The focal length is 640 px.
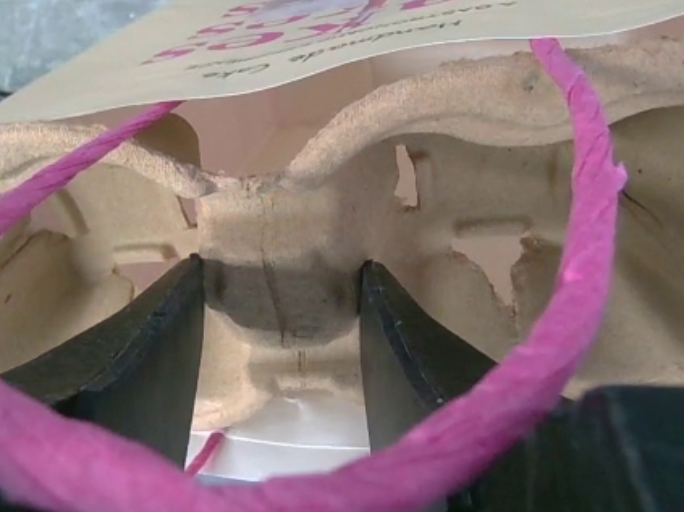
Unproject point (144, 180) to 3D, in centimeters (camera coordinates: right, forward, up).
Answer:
(-4.5, 14.2, 1.7)

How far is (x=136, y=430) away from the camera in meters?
0.079

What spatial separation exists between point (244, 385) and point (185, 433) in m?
0.060

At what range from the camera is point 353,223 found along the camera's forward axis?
0.138 meters

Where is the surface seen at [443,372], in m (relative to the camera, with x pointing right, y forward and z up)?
(0.013, 0.087, -0.015)

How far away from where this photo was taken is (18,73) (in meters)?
0.477

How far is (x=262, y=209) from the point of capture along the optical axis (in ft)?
0.423

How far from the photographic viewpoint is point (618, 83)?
0.363 feet

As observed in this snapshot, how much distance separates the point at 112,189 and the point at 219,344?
0.049 meters

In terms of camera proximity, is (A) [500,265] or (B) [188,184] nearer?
(B) [188,184]

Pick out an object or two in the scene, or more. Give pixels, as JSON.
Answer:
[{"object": "pink handle", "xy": [582, 204]}]

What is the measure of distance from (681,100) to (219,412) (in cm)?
13.6

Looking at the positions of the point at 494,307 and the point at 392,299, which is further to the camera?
the point at 494,307

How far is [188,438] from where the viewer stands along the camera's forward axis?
111 millimetres

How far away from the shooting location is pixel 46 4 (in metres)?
0.439

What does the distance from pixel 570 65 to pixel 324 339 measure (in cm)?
8.0

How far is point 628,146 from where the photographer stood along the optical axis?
145mm
